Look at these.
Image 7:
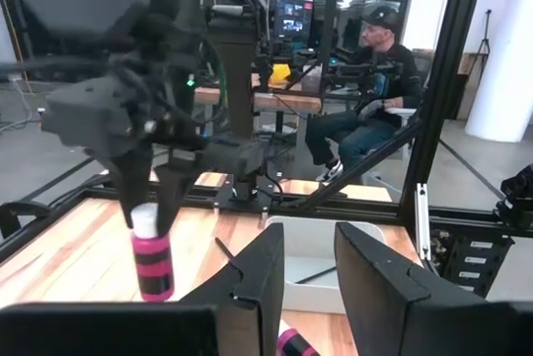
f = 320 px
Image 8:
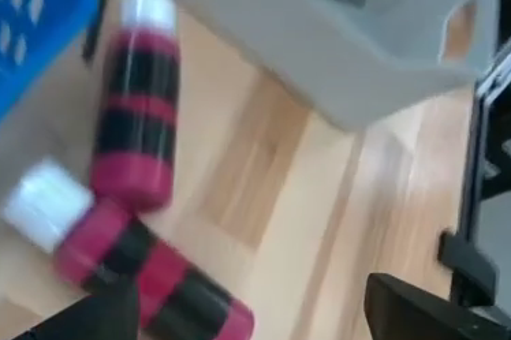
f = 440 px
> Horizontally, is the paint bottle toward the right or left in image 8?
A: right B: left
B
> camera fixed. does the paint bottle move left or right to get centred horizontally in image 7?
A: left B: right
B
